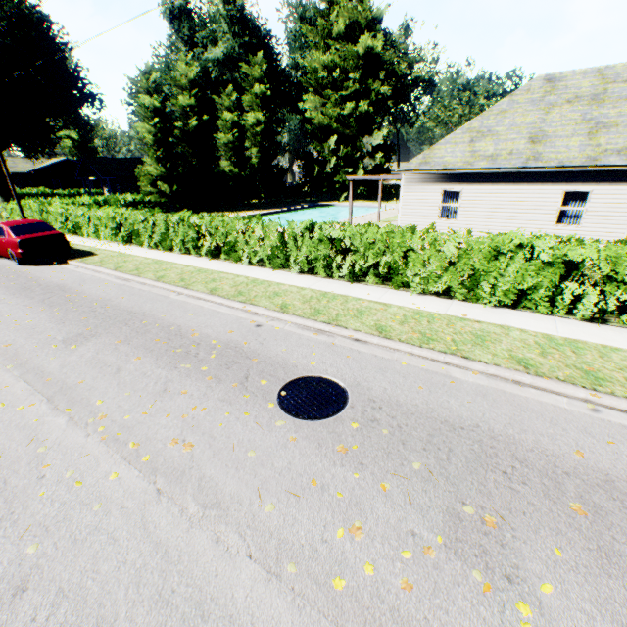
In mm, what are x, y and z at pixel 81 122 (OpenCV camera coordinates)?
(-33258, -27352, 45000)

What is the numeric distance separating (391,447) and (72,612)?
3.40 m

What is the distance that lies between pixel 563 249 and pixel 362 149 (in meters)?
38.1

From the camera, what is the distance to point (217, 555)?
9.57 feet

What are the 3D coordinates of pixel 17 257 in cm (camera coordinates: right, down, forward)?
(-1218, -231, 1288)

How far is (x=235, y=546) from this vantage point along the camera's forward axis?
2990mm

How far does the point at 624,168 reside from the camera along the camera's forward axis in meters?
12.0

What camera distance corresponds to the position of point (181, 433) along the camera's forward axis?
4.32m

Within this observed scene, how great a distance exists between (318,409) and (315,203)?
40026 mm

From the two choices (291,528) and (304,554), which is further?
(291,528)

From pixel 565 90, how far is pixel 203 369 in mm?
20714

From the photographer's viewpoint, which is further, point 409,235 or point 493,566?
point 409,235

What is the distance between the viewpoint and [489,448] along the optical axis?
13.2ft

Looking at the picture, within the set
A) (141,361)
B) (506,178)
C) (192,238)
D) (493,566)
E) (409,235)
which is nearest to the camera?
(493,566)

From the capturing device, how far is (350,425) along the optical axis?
4414 millimetres

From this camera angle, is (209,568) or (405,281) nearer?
(209,568)

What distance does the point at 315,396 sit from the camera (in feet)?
16.5

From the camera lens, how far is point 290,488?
3537 millimetres

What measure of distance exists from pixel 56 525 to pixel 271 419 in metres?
2.51

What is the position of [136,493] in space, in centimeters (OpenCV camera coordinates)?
(-198, 201, 351)

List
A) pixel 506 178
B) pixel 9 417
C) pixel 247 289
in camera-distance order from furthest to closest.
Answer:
pixel 506 178 → pixel 247 289 → pixel 9 417

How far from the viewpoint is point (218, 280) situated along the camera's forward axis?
1043 cm

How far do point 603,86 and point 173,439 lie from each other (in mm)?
21988
